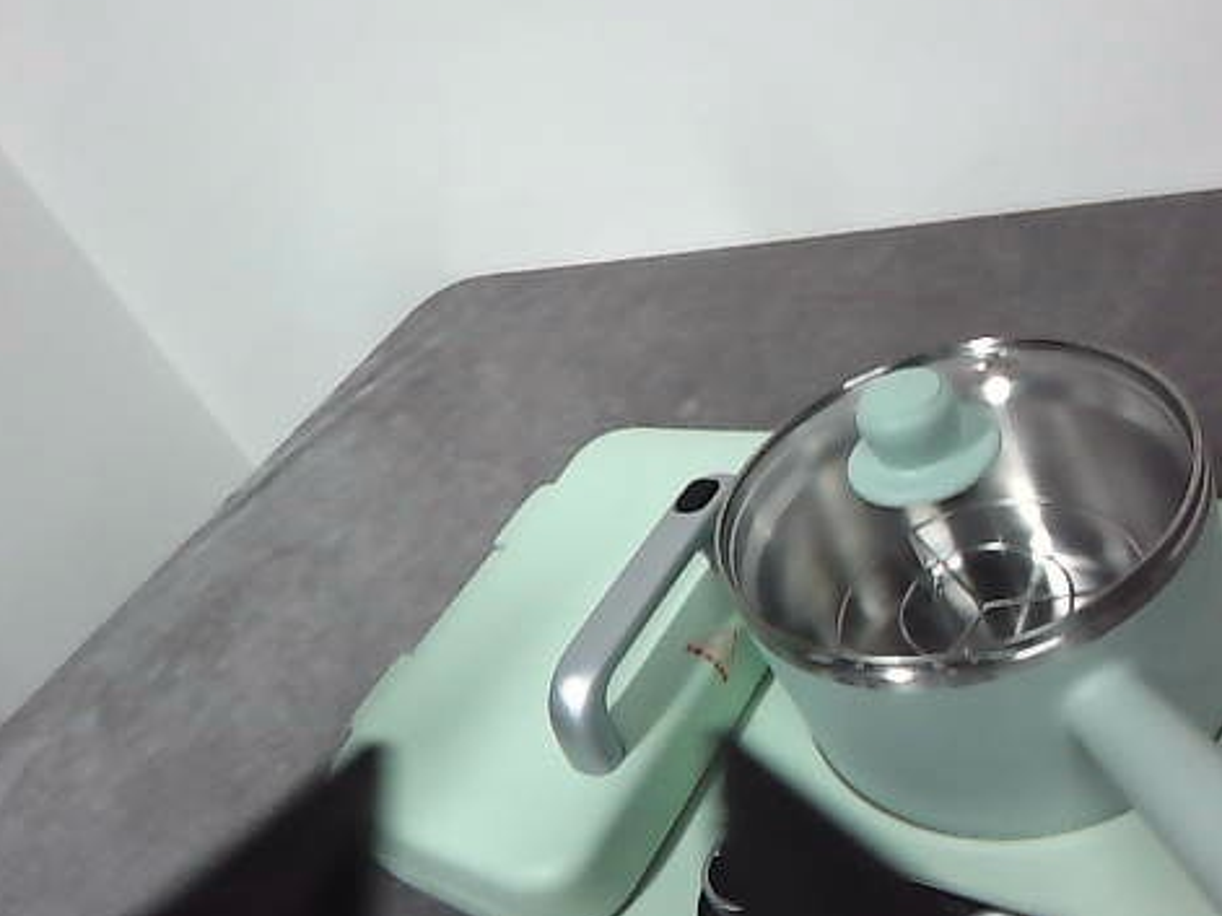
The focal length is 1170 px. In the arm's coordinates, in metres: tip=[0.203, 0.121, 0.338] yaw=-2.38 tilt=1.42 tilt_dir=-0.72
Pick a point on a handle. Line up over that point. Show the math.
Handle: pixel (582, 720)
Where the gripper would land: below the image
Error right in the image: about -0.086 m
Error up in the image: about 0.238 m
Image right, in the arm's axes = (cos(yaw), sin(yaw)) = (cos(-2.38), sin(-2.38)) = (-0.724, -0.690)
Image up, in the arm's axes = (-sin(yaw), cos(yaw)) = (0.690, -0.724)
Move = error right * image right + error up * image up = -0.086 * (-0.724, -0.690) + 0.238 * (0.690, -0.724) = (0.226, -0.113) m
New position = tip + move = (0.203, 0.121) + (0.226, -0.113) = (0.429, 0.008) m
Distance to move = sqrt(0.226^2 + (-0.113)^2) = 0.253 m
Lined up before moving (within 0.02 m)? 0.253 >= 0.02, so no
